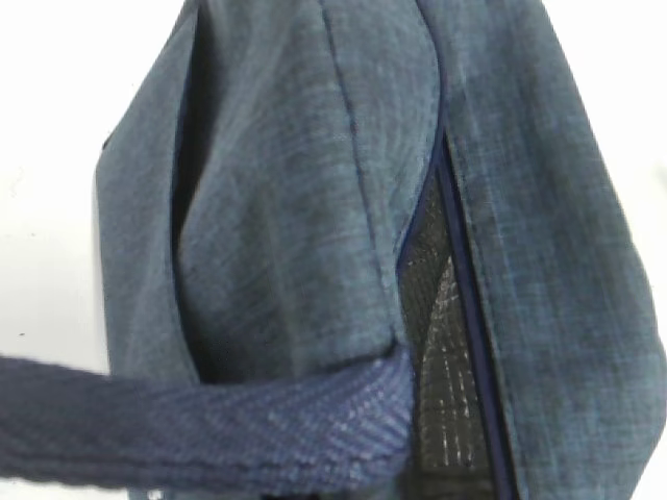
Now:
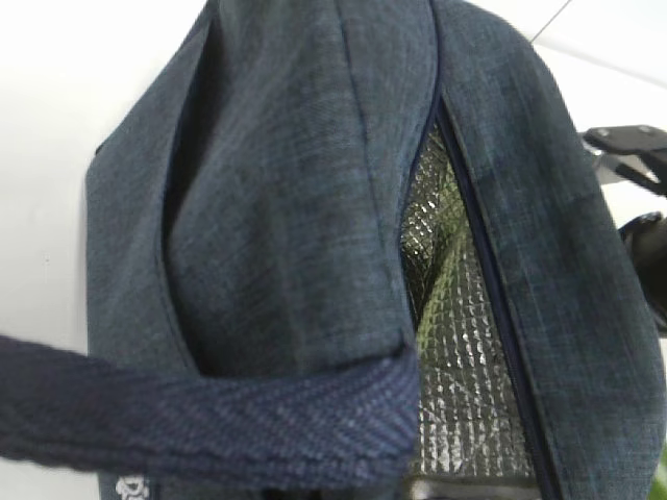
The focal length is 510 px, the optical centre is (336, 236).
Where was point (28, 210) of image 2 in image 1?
[19, 184]
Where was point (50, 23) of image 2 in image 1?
out of view
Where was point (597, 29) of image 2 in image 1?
out of view
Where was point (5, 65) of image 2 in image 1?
out of view
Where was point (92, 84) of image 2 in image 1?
[74, 52]
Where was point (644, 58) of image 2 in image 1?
out of view
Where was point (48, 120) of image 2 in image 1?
[32, 91]
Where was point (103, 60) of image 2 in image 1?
[84, 26]
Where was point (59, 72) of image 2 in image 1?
[41, 41]
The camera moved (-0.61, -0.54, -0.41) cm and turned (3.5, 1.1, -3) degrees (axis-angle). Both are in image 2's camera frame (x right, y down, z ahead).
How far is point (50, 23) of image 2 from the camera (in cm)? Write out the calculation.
In image 1: out of view, so can't triangulate
Estimated depth ≈ 28.9 cm
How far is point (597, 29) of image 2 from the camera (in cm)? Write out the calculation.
In image 1: out of view, so can't triangulate
Estimated depth ≈ 51.2 cm
